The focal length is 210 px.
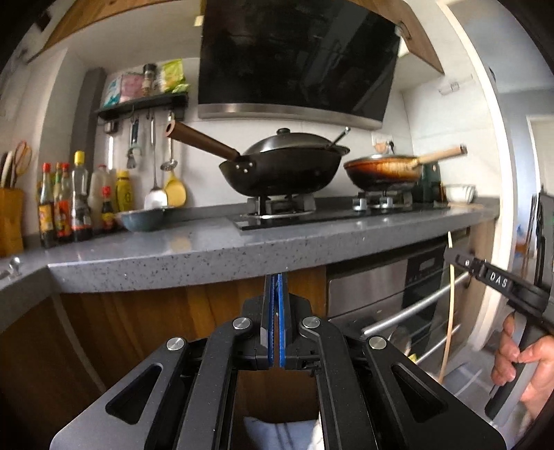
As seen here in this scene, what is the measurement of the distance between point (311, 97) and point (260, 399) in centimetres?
102.4

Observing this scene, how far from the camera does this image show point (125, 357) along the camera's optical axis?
0.802 ft

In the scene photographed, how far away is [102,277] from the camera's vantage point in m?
0.204

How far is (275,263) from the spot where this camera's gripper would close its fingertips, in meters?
0.143

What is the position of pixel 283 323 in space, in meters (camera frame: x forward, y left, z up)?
(0.082, -0.003, -0.039)

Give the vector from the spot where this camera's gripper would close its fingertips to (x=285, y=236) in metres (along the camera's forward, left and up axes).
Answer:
(0.163, -0.012, 0.024)

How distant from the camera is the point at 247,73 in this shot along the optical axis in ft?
2.101

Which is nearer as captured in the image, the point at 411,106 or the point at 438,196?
the point at 438,196

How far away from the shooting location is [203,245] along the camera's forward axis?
26.9cm

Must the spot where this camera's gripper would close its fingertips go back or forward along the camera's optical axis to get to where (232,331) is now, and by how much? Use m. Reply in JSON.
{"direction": "back", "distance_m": 0.056}

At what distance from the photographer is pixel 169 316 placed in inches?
10.41

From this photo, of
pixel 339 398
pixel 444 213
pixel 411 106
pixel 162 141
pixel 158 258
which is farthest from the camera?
pixel 411 106

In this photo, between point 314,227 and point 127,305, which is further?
point 314,227

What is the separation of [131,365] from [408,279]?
58.3 cm

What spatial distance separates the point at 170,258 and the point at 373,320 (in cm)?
39.5

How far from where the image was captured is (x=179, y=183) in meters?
0.736

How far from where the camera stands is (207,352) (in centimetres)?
6.2

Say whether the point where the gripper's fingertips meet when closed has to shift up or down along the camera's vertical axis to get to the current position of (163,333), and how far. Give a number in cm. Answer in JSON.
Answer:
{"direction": "down", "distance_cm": 12.6}

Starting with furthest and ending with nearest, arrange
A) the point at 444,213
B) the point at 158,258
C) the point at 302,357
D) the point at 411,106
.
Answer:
1. the point at 411,106
2. the point at 444,213
3. the point at 158,258
4. the point at 302,357

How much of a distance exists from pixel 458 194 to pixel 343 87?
2.358 ft

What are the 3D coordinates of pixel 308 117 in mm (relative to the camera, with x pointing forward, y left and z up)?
(846, -138, 492)

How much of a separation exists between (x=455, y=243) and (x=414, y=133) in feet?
3.115

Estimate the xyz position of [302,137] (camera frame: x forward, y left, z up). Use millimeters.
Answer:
(483, -61, 222)

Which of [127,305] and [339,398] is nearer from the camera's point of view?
[339,398]

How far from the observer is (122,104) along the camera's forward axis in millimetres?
533

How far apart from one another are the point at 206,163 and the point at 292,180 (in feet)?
1.450

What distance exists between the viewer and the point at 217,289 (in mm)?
282
